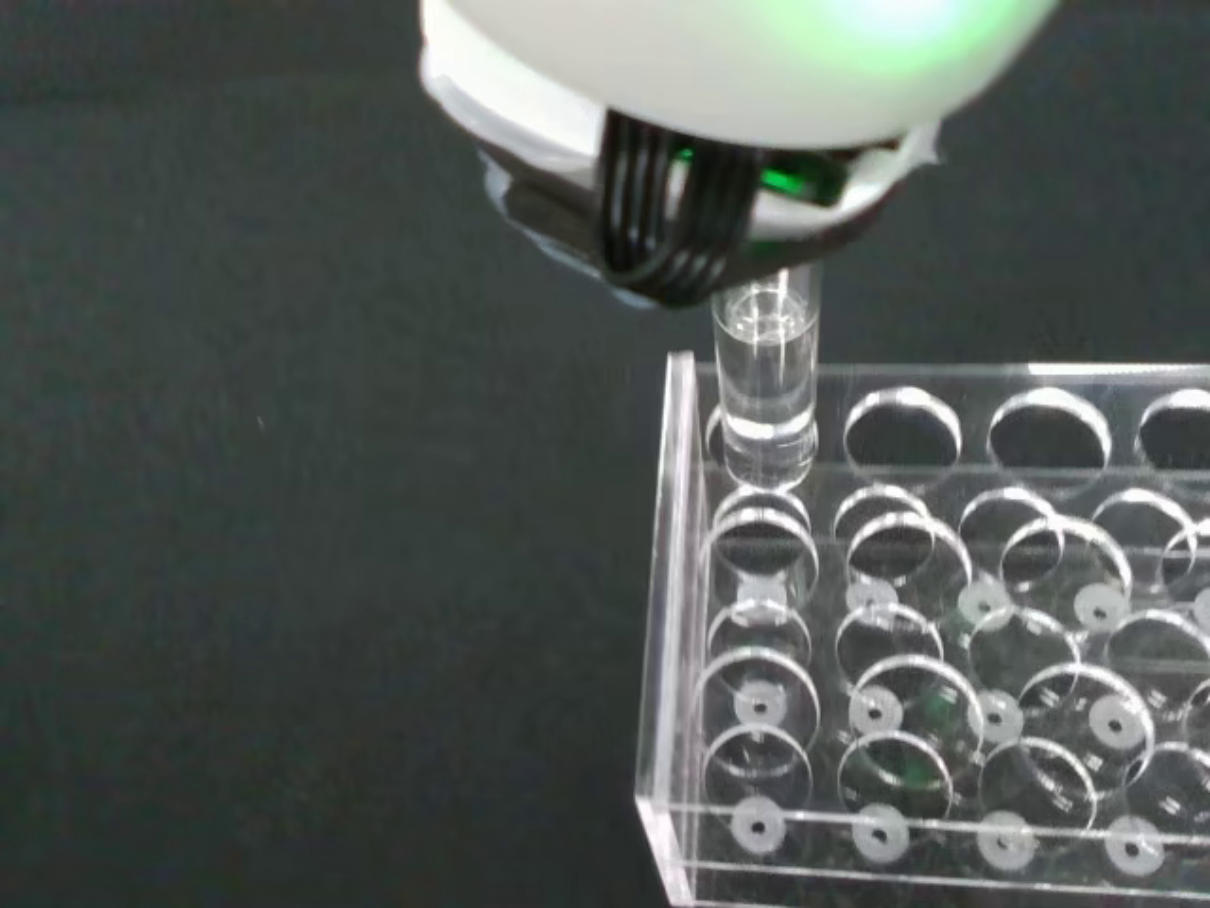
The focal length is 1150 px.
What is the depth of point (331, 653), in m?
0.273
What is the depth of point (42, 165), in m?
0.371
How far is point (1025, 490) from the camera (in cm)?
27.2
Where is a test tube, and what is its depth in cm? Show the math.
Location: (764, 379)
Edges: (717, 374), (815, 374)
Size in the image = 815 − 717 = 98 px
Actual size ≈ 1.6 cm
Distance = focal length × actual size / size in the image = 1150 × 1.6 / 98 = 18.8 cm
